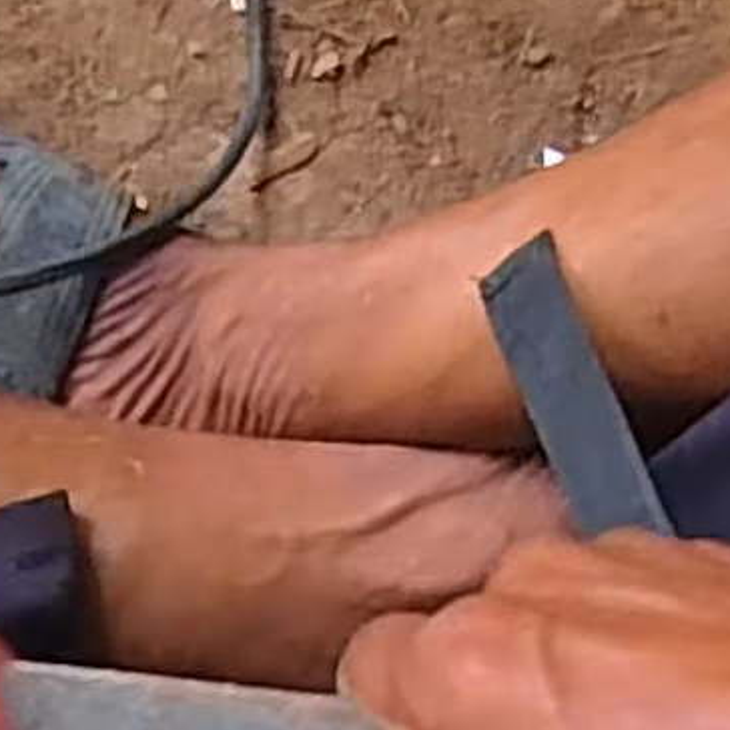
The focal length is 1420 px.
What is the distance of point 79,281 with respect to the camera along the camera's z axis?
16.08 inches

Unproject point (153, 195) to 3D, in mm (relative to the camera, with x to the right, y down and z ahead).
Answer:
(-72, -58, 478)

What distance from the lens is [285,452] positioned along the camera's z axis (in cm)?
40.7

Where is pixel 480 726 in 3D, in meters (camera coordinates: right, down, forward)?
(0.017, 0.055, 0.227)

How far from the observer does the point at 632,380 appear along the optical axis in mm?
357

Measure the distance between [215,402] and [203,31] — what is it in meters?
0.139

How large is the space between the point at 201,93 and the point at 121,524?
0.167 m

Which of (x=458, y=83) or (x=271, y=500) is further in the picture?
(x=458, y=83)

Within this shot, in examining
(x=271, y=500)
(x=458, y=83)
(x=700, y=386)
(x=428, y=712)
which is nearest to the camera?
(x=428, y=712)

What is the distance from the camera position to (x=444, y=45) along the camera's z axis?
1.545 ft

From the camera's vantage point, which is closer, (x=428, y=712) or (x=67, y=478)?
(x=428, y=712)

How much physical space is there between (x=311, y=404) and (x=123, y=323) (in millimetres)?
60

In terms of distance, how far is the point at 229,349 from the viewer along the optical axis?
1.348 ft

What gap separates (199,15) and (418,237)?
0.135 metres

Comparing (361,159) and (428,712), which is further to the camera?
(361,159)

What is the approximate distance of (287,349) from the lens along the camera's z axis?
406 mm

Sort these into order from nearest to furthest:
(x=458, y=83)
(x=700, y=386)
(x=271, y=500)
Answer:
1. (x=700, y=386)
2. (x=271, y=500)
3. (x=458, y=83)

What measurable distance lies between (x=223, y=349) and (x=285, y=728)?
0.162 m

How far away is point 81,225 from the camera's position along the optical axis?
0.407 meters

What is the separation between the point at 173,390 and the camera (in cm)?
41.7

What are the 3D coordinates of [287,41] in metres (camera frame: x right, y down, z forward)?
(-0.026, -0.109, 0.471)

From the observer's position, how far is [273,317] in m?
0.408

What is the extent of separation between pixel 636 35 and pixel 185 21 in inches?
6.00
